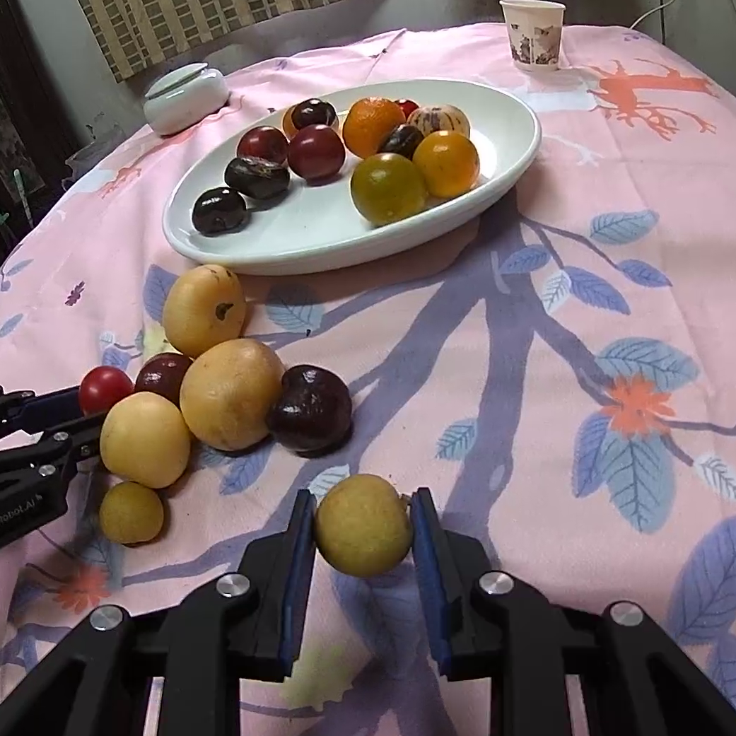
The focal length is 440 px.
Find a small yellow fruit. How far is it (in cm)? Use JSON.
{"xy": [363, 525], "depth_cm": 10.2}
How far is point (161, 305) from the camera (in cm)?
24.4
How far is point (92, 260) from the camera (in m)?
0.33
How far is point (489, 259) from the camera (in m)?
0.20
